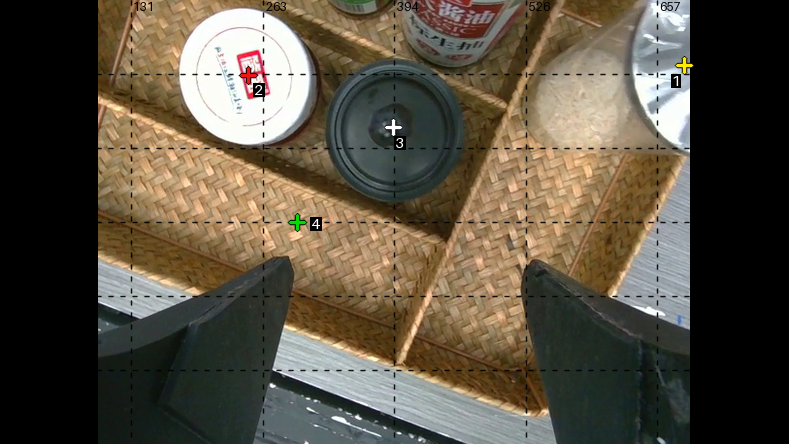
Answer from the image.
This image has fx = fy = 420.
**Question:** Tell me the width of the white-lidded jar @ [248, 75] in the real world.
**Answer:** roughly 2.5 inches

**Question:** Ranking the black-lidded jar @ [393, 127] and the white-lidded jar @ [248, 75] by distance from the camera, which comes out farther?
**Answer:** The white-lidded jar is more distant.

